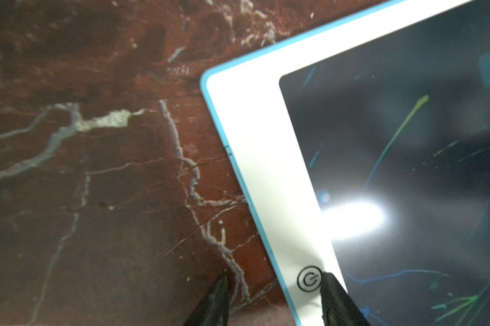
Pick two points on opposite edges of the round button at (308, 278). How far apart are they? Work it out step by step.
Actual size ~ 1.3 cm
Opposite edges: (307, 292), (310, 265)
Size in pixels = sqrt((310 - 307)**2 + (292 - 265)**2) = 27 px
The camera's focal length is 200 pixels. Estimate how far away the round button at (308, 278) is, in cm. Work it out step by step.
Distance = focal length * actual size / size in pixels = 200 * 1.3 / 27 = 9.6 cm
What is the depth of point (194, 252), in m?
0.093
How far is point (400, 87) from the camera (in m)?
0.092
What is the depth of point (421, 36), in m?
0.091
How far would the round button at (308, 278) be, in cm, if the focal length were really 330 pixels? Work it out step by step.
Distance = focal length * actual size / size in pixels = 330 * 1.3 / 27 = 15.9 cm
